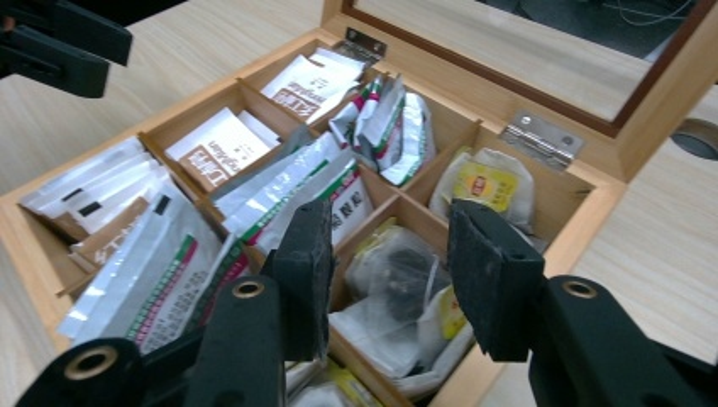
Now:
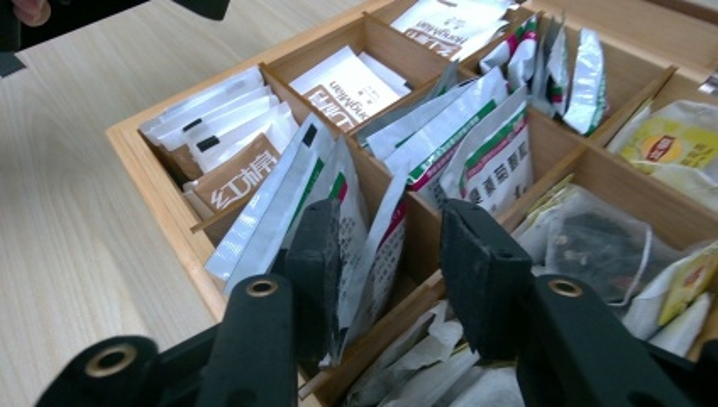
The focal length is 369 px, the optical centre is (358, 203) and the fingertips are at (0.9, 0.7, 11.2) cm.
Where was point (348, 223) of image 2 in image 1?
[200, 275]
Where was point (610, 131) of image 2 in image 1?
[432, 176]
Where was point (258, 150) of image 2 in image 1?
[137, 211]
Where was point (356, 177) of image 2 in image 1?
[209, 234]
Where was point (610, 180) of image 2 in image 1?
[418, 221]
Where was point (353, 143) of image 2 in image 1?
[205, 206]
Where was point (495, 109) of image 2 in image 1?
[324, 169]
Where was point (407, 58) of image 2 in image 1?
[276, 117]
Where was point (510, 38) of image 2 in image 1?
[357, 99]
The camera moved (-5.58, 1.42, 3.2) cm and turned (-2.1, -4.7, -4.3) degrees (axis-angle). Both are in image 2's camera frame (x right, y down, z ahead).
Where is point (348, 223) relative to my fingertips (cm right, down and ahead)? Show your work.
In image 1: (200, 275)
Lens distortion: small
Without the rotation = (200, 275) rotated by (2.1, 4.7, 4.3) degrees = (231, 249)
Disparity in x = 231 - 348 = -117 px
Pixels from centre = 231 - 358 = -127 px
Depth = (focal length · move right - pixels from centre · move ahead) / disparity = (369 · (-5.58) - (-127) · 3.2) / (-117) = (-2059.02 - (-406.4)) / (-117) = -1652.62 / (-117) = 14.1 cm
Right of the camera = (x - centre x) · depth / focal length = (348 - 358) · 14.1 / 369 = -0.4 cm
Down from the camera = (y - centre y) · depth / focal length = (223 - 203) · 14.1 / 369 = 0.8 cm
From the fingertips = (right, down, depth) - fingertips = (-0.4, 0.8, 14.1) - (0.9, 0.7, 11.2) = (-1.3, 0.1, 2.9) cm
Is that point where the fingertips would close? no
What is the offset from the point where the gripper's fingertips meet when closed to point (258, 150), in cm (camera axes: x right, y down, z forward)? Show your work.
In image 1: (137, 211)
Lens distortion: small
Without the rotation = (137, 211) rotated by (2.1, 4.7, 4.3) degrees = (177, 183)
Disparity in x = 177 - 258 = -81 px
Pixels from centre = 177 - 358 = -181 px
Depth = (focal length · move right - pixels from centre · move ahead) / disparity = (369 · (-5.58) - (-181) · 3.2) / (-81) = (-2059.02 - (-579.2)) / (-81) = -1479.82 / (-81) = 18.3 cm
Right of the camera = (x - centre x) · depth / focal length = (258 - 358) · 18.3 / 369 = -5.0 cm
Down from the camera = (y - centre y) · depth / focal length = (150 - 203) · 18.3 / 369 = -2.6 cm
From the fingertips = (right, down, depth) - fingertips = (-5.0, -2.6, 18.3) - (0.9, 0.7, 11.2) = (-5.9, -3.3, 7.1) cm
Is that point where the fingertips would close? no
